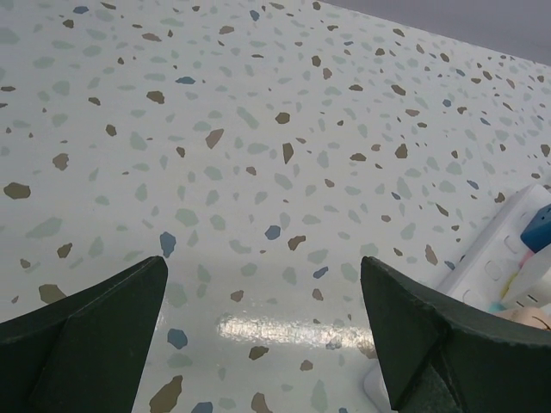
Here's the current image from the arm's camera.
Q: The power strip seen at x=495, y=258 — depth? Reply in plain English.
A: Seen from the camera, the power strip seen at x=495, y=258 lies at a depth of 0.302 m.
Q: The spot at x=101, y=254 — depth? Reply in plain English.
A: Seen from the camera, the spot at x=101, y=254 lies at a depth of 0.254 m.
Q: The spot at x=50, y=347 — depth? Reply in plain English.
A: Seen from the camera, the spot at x=50, y=347 lies at a depth of 0.073 m.
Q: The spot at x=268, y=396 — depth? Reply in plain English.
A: Seen from the camera, the spot at x=268, y=396 lies at a depth of 0.236 m.
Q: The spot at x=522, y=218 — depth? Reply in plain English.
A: Seen from the camera, the spot at x=522, y=218 lies at a depth of 0.335 m.
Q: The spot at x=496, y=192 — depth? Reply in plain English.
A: Seen from the camera, the spot at x=496, y=192 lies at a depth of 0.386 m.
